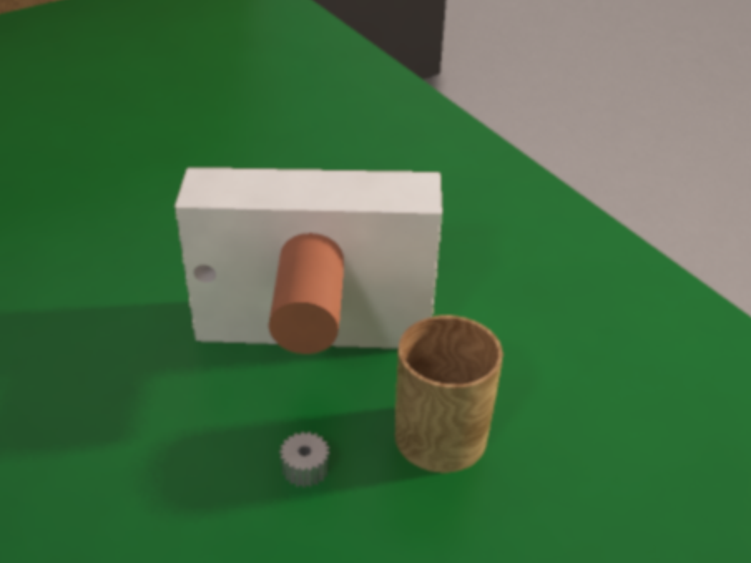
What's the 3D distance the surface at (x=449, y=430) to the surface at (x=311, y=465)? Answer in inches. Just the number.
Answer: 3.4
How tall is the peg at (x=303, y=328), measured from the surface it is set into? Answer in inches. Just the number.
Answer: 2.7
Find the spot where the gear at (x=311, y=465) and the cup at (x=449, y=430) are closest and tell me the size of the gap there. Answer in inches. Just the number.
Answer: 1.8
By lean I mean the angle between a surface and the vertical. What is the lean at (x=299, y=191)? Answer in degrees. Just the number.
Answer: 90
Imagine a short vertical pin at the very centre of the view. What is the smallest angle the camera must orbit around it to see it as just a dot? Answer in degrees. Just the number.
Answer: 50
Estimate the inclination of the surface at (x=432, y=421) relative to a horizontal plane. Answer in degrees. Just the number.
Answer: 89
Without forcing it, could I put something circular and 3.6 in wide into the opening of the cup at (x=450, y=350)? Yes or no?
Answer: no
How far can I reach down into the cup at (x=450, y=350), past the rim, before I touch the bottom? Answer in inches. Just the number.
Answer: 2.9
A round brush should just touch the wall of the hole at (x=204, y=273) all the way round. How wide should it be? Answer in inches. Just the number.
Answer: 0.6
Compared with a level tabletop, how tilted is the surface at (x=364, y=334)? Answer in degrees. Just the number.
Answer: 90
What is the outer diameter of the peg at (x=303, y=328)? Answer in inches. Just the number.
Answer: 1.7
